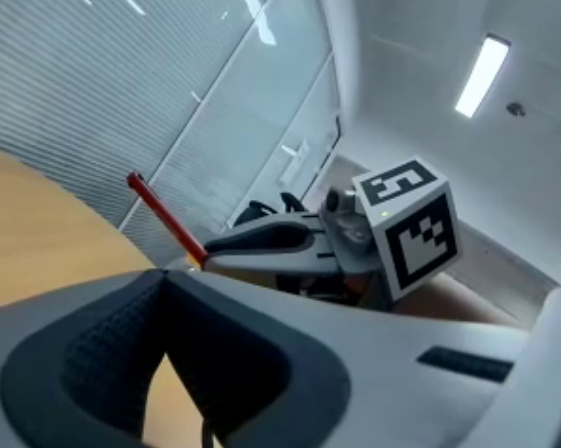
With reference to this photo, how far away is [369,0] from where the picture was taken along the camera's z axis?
2412 mm

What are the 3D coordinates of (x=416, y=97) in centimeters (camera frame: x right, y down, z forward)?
(190.0, -152.4, 369.7)

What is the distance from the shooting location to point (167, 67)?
93.2cm

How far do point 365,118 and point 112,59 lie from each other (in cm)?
415.6

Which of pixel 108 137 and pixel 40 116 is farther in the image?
pixel 108 137

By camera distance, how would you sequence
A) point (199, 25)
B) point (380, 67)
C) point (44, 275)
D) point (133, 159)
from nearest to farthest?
point (44, 275)
point (199, 25)
point (133, 159)
point (380, 67)

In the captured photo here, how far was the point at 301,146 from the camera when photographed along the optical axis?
286.3 cm

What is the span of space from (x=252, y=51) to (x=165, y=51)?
0.591 m

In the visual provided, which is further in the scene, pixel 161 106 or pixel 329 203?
pixel 161 106

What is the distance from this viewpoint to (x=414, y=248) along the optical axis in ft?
0.710

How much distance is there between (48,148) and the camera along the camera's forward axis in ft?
2.323

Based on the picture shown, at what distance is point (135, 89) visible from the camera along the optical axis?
0.869m

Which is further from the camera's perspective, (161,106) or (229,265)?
(161,106)

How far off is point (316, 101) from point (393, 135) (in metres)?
2.179

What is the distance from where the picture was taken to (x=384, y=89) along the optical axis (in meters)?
3.840

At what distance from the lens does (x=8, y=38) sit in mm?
393

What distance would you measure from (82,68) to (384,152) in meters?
4.286

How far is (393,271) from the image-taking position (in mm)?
219

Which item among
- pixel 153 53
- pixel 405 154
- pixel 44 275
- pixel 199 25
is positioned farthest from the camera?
pixel 405 154

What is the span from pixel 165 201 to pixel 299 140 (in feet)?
5.372

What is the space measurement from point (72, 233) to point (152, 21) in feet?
2.533

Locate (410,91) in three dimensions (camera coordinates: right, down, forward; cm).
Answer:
(181.7, -158.9, 365.2)

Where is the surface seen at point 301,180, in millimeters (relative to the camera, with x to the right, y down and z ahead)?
(261, -515, 3608)
